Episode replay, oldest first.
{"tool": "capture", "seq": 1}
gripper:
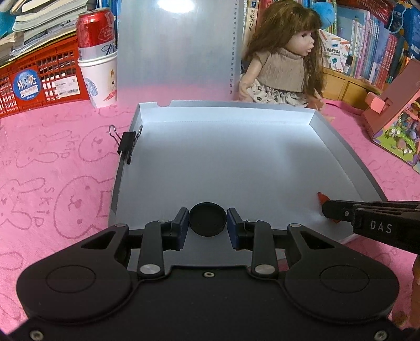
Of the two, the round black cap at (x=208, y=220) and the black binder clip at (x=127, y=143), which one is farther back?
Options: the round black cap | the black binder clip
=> the black binder clip
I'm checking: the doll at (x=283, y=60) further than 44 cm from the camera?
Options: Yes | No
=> No
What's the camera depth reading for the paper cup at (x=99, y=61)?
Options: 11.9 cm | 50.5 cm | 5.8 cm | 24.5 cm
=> 24.5 cm
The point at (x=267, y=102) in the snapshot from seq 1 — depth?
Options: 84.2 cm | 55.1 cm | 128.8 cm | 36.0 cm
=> 36.0 cm
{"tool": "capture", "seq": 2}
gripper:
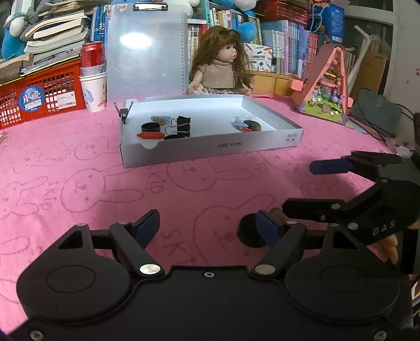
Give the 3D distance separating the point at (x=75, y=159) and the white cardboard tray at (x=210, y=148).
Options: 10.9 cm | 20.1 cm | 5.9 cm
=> 20.1 cm
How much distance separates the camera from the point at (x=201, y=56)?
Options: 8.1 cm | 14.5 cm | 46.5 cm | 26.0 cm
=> 46.5 cm
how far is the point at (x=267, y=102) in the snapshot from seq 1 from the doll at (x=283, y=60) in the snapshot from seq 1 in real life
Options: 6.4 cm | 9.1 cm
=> 9.1 cm
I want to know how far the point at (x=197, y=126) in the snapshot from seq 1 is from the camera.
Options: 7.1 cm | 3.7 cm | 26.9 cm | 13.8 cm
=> 26.9 cm
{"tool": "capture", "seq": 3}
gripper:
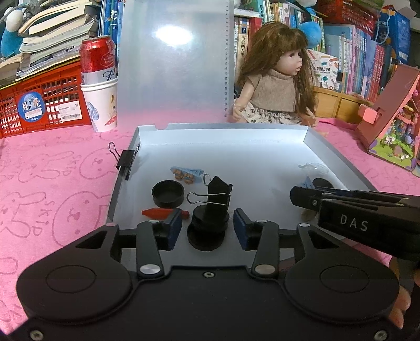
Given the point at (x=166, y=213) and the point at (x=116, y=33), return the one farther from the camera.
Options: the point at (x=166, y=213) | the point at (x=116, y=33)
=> the point at (x=116, y=33)
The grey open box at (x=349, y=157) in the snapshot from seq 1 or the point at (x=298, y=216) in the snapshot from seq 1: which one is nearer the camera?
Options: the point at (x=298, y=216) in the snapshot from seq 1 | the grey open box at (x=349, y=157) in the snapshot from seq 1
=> the point at (x=298, y=216) in the snapshot from seq 1
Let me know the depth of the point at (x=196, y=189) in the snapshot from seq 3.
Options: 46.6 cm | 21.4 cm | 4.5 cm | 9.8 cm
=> 21.4 cm
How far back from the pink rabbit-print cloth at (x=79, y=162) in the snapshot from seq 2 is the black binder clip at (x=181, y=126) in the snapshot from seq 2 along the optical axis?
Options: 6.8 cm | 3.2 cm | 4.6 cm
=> 6.8 cm
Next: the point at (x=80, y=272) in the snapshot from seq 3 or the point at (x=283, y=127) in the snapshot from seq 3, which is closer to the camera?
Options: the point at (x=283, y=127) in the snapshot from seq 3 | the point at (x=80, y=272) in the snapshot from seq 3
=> the point at (x=80, y=272) in the snapshot from seq 3
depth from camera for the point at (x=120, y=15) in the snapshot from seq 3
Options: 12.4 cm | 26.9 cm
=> 26.9 cm
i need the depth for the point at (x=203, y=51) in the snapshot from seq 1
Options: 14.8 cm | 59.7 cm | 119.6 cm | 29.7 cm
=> 29.7 cm
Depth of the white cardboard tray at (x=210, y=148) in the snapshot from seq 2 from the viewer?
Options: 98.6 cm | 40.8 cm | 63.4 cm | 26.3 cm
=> 26.3 cm
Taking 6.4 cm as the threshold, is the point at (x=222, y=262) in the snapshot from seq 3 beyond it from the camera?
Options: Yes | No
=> Yes
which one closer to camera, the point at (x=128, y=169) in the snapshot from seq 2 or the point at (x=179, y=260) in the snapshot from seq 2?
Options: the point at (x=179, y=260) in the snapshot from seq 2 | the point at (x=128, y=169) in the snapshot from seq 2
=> the point at (x=179, y=260) in the snapshot from seq 2
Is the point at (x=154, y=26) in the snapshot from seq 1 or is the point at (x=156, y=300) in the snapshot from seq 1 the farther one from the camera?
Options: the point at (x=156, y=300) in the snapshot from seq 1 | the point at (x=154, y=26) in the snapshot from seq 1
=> the point at (x=154, y=26) in the snapshot from seq 1
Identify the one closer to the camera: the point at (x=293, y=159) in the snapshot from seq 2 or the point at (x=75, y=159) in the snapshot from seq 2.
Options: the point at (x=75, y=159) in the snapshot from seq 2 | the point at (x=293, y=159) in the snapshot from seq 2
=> the point at (x=75, y=159) in the snapshot from seq 2
